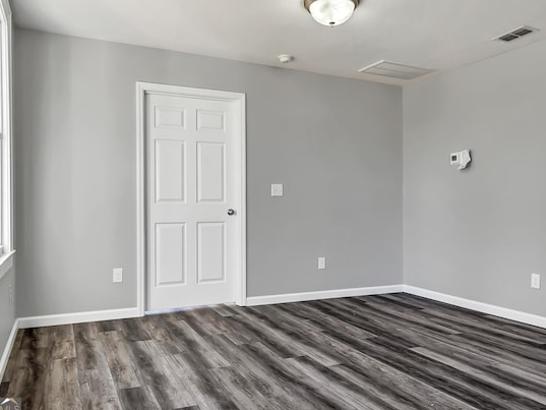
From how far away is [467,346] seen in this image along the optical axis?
3221mm

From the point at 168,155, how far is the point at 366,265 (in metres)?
2.49

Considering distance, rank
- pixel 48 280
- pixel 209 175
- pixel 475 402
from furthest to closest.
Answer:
pixel 209 175 → pixel 48 280 → pixel 475 402

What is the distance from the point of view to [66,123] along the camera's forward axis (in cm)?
382

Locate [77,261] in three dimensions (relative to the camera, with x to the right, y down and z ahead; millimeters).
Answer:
(-1659, 484, 3856)

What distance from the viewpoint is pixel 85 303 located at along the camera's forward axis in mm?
3884

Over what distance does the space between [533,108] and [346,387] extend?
2899 mm

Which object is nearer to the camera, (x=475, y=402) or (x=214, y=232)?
(x=475, y=402)

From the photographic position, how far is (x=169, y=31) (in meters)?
3.69

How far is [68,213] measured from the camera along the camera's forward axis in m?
3.83

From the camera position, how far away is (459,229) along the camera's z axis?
4.53m

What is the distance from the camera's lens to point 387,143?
521cm

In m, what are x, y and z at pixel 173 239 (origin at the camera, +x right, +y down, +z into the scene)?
(-0.94, 0.33, 4.28)

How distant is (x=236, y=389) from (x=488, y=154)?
10.5 ft

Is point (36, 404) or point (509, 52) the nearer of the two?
point (36, 404)

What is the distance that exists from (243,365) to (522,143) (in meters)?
3.03

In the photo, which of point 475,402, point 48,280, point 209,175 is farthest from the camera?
point 209,175

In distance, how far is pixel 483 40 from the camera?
3.76 metres

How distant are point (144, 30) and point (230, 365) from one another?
2.69 meters

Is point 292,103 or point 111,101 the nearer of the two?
point 111,101

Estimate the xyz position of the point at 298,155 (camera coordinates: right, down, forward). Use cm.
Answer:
(27, -53, 474)

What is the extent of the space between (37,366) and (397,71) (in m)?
4.10

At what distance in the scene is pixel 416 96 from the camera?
5095 millimetres
